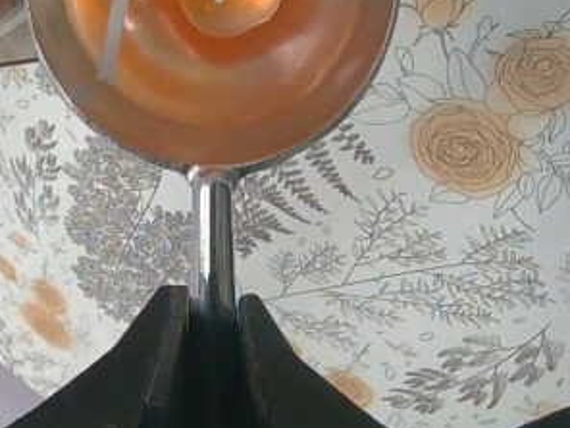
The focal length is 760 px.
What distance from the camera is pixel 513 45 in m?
0.249

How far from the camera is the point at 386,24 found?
125 mm

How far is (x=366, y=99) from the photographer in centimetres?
28.6

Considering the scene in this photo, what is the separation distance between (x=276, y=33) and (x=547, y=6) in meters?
0.142

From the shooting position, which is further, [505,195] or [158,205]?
[158,205]

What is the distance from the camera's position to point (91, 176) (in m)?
0.397

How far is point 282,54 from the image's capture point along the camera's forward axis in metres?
0.125

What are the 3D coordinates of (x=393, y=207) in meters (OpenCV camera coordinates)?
(0.044, -0.003, 0.314)

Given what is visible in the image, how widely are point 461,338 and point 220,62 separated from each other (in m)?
0.250

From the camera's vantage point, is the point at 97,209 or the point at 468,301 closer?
the point at 468,301

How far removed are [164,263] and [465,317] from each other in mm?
166

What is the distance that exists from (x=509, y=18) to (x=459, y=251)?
10.3 centimetres

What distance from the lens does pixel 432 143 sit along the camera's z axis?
0.938 ft

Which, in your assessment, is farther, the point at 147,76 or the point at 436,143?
the point at 436,143

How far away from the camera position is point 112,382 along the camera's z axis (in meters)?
0.094

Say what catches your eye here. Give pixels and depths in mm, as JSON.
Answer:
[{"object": "metal scoop", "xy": [203, 35], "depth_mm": 122}]

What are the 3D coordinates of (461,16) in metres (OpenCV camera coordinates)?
(0.057, -0.064, 0.250)

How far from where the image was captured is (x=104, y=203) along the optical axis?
40.6cm
